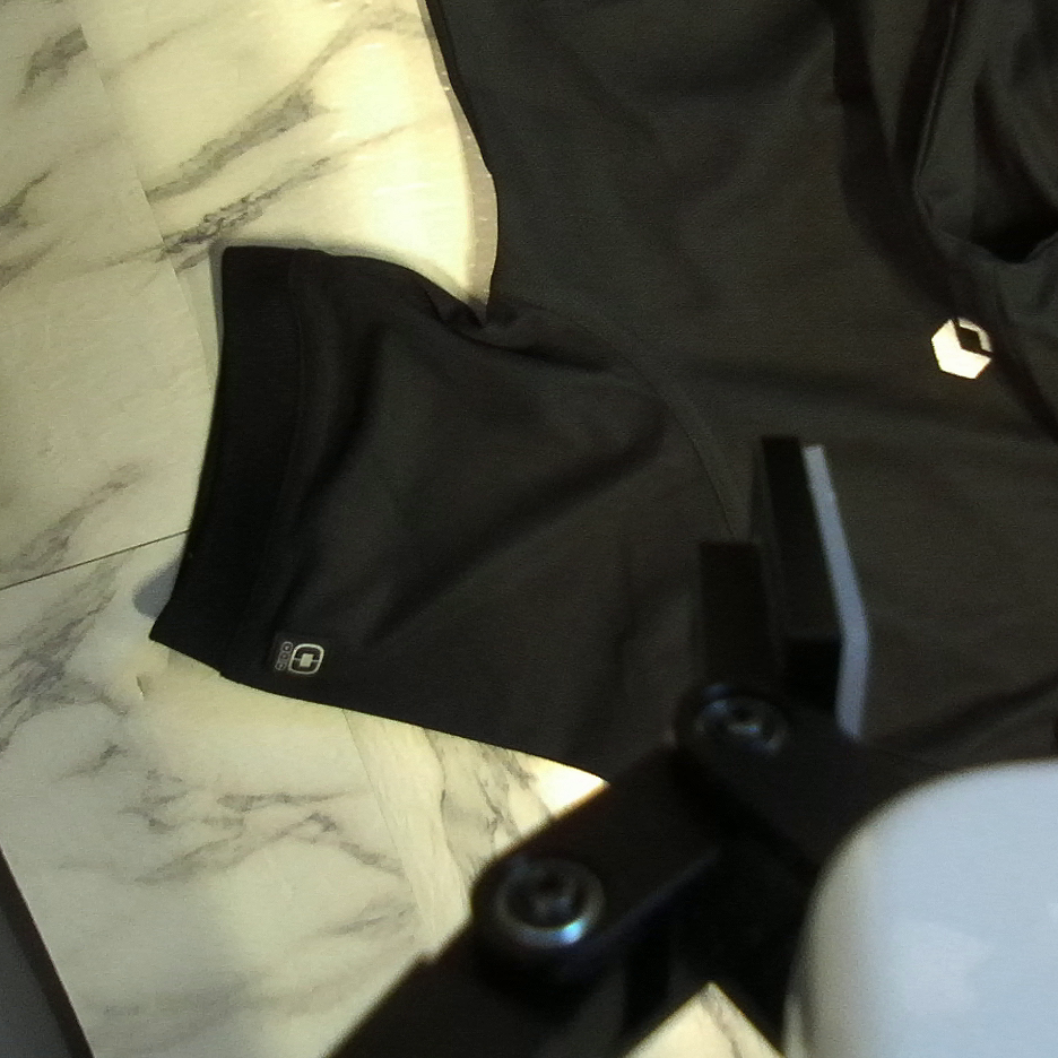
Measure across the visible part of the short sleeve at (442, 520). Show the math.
Actual size: about 15.3 cm
Edge pixels: (393, 718), (493, 320)
Size in pixels = sqrt((493 - 393)^2 + (718 - 320)^2) = 410 px
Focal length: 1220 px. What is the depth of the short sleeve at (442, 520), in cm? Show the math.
Distance from the camera = focal length * actual size / size in pixels = 1220 * 15.3 / 410 = 45.5 cm
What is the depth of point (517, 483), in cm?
43.9
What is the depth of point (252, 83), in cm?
42.0
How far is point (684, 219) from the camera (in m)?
0.417
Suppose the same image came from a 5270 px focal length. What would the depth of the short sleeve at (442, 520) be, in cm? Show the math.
Distance from the camera = focal length * actual size / size in pixels = 5270 * 15.3 / 410 = 196.7 cm
